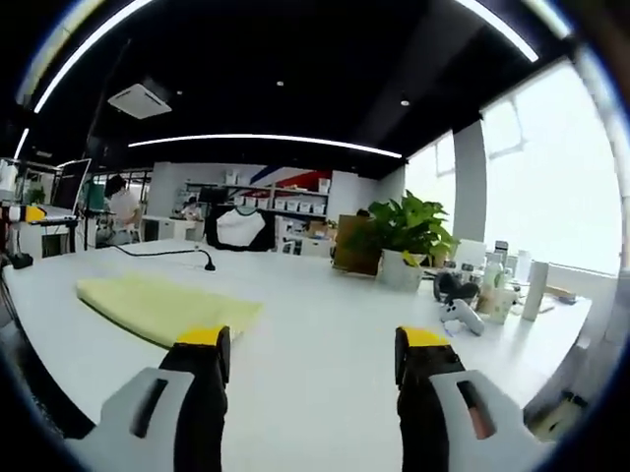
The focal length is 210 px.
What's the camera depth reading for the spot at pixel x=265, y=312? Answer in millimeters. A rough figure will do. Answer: Approx. 388 millimeters
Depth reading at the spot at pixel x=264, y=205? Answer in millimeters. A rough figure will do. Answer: Approx. 5288 millimeters
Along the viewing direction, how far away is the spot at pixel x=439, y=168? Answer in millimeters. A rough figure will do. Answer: Approx. 2833 millimeters
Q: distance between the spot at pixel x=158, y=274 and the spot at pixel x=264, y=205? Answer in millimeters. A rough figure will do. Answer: Approx. 4987 millimeters
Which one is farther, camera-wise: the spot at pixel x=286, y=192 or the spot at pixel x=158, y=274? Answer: The spot at pixel x=286, y=192
